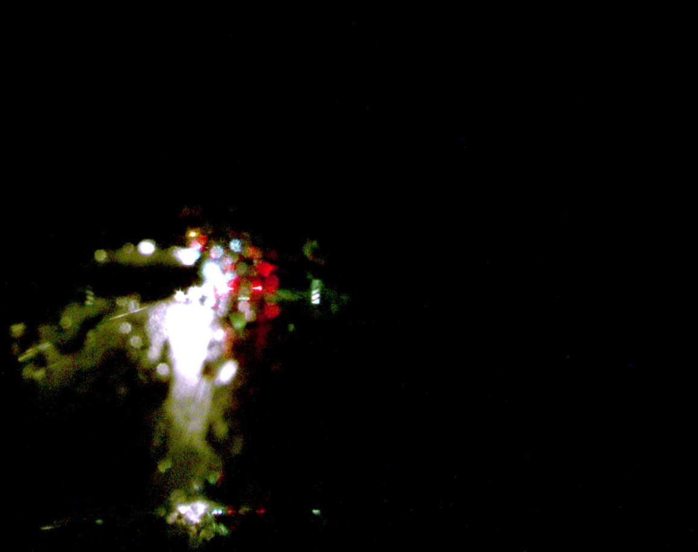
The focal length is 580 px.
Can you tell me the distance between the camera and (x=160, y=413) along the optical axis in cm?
651

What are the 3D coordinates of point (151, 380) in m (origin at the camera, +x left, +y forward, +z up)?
(2.95, 8.38, -1.56)

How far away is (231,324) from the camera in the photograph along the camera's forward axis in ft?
79.8

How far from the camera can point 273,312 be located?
24668mm

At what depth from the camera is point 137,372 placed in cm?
901

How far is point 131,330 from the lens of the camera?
2342 centimetres

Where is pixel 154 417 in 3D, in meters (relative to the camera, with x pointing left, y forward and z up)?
(2.23, 6.44, -1.62)

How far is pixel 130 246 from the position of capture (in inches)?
924

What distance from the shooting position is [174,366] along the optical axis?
9.97 m

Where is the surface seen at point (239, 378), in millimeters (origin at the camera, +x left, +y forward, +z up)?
(1683, 8763, -1541)

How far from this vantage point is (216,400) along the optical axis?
23.7ft

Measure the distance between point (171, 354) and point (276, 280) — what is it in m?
13.1

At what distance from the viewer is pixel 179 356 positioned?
11.3 meters
